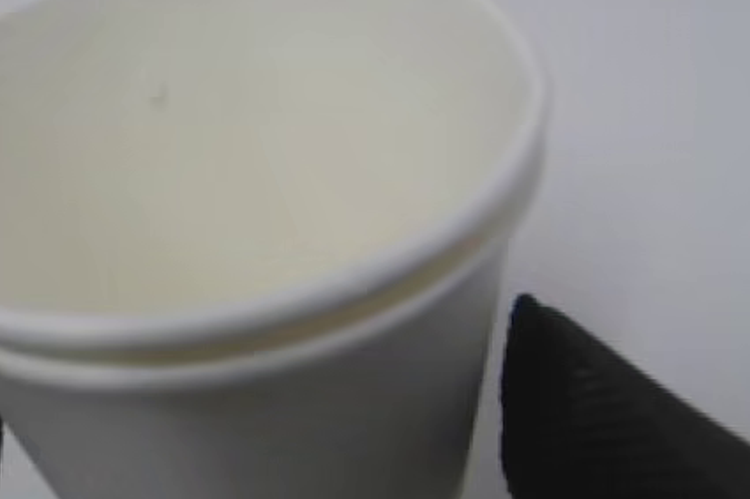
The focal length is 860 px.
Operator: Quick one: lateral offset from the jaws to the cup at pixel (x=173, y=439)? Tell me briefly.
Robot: Probably 0.8 cm left.
